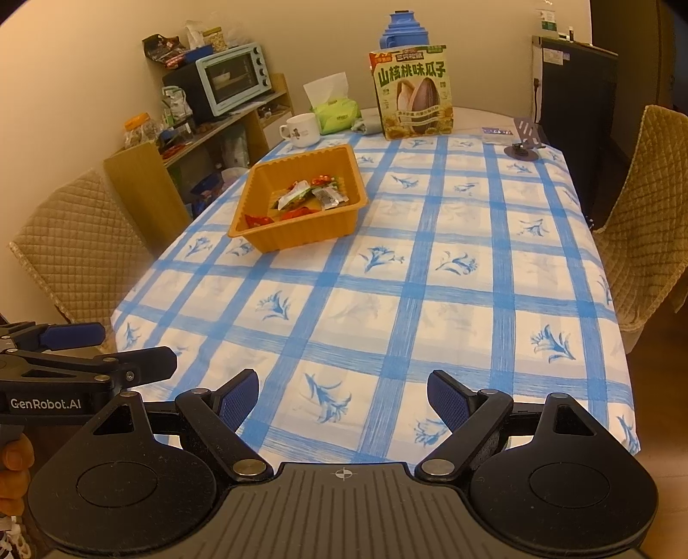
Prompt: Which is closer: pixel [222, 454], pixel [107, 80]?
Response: pixel [222, 454]

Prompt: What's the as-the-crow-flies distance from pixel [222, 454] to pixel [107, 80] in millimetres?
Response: 1582

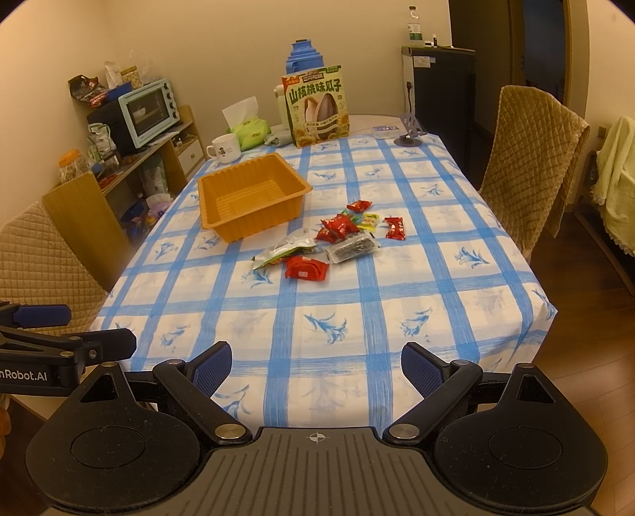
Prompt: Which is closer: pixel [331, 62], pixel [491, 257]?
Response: pixel [491, 257]

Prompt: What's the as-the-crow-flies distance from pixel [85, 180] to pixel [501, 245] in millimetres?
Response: 1270

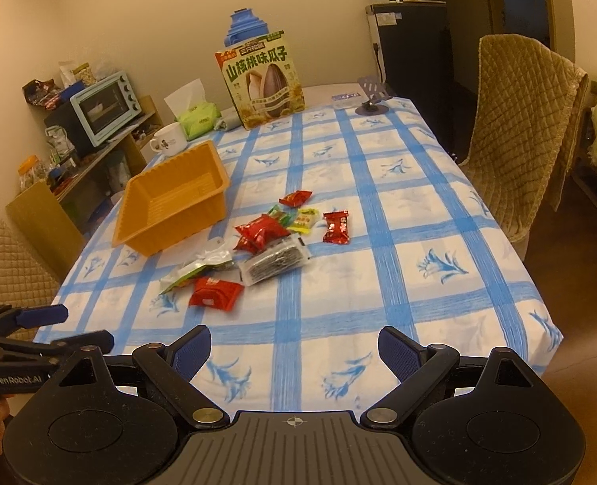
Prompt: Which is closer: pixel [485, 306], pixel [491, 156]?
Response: pixel [485, 306]

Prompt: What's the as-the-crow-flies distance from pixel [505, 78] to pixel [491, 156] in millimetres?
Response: 285

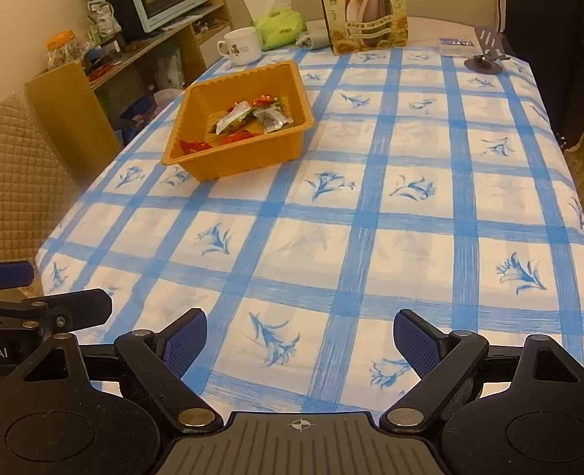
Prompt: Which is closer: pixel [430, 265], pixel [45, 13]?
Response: pixel [430, 265]

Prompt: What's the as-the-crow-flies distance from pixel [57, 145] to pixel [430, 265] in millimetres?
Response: 1419

